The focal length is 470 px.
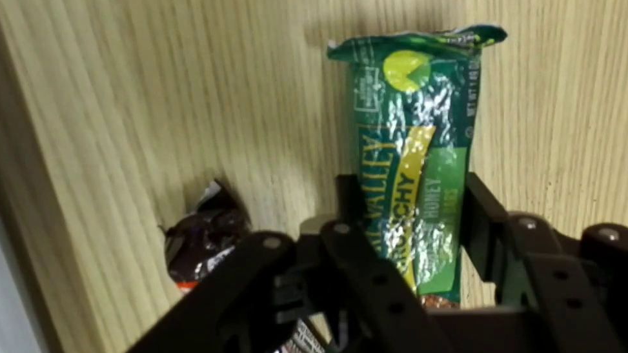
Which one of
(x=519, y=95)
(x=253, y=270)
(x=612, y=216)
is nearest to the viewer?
(x=253, y=270)

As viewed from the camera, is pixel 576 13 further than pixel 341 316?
Yes

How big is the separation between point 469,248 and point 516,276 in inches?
1.74

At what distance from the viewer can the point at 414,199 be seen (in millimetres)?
152

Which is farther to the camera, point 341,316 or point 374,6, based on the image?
point 374,6

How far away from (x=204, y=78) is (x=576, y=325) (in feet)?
0.421

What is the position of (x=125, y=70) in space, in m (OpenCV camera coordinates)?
(-0.062, -0.035, 0.155)

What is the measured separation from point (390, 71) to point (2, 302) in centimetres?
14.9

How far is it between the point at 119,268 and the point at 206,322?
10.1 cm

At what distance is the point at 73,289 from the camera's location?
0.593ft

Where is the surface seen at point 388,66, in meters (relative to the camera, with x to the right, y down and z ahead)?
(0.022, -0.032, 0.138)

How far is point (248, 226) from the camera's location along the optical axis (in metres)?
0.171

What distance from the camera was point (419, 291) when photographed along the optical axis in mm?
163

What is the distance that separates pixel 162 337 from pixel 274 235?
4.0 cm

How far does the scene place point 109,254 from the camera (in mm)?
178

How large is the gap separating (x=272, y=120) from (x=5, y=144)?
8.7cm

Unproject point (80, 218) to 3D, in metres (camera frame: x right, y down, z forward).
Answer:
(-0.083, 0.015, 0.171)

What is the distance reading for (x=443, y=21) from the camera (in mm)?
170

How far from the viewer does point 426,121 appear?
5.59 inches

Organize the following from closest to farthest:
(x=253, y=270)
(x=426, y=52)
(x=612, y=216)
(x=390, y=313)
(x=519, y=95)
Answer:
(x=390, y=313) < (x=253, y=270) < (x=426, y=52) < (x=519, y=95) < (x=612, y=216)

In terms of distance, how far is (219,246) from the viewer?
15.7cm

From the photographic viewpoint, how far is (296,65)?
165mm

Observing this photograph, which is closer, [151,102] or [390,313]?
[390,313]
